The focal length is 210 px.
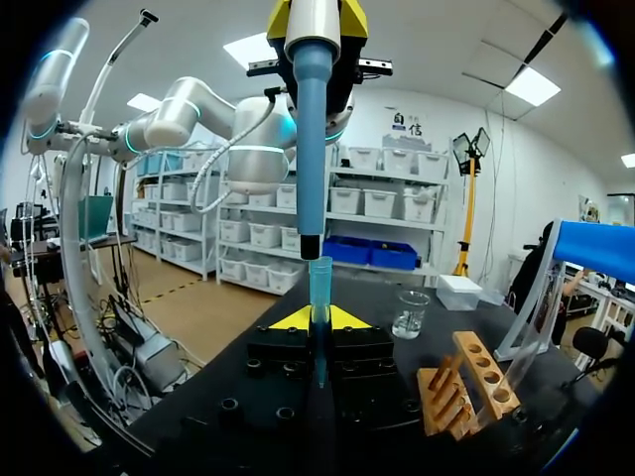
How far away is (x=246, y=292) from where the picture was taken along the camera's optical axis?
7.094 feet

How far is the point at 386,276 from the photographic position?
6.989 ft

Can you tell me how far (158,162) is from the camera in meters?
2.517

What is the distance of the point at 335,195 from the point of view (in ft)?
6.193

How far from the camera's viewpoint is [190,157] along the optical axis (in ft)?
7.362

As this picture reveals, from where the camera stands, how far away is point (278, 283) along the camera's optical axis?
2012 millimetres

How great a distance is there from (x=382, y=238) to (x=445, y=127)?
160.5 cm

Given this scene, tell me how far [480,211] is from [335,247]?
1790 millimetres

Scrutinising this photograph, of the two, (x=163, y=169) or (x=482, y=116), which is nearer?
(x=482, y=116)

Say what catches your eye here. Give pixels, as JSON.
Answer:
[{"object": "beaker", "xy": [411, 313]}]

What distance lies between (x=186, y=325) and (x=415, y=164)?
7.983 feet

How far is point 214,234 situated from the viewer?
249.7 cm

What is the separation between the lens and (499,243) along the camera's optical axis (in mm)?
1899

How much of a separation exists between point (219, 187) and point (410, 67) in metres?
2.508

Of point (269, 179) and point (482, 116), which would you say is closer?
point (269, 179)

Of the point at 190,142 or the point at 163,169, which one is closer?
the point at 163,169

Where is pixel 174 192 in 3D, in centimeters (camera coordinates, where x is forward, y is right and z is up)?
(238.2, -207.6, 55.0)

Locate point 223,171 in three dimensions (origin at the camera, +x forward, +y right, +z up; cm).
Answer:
(214.3, -112.0, 69.7)
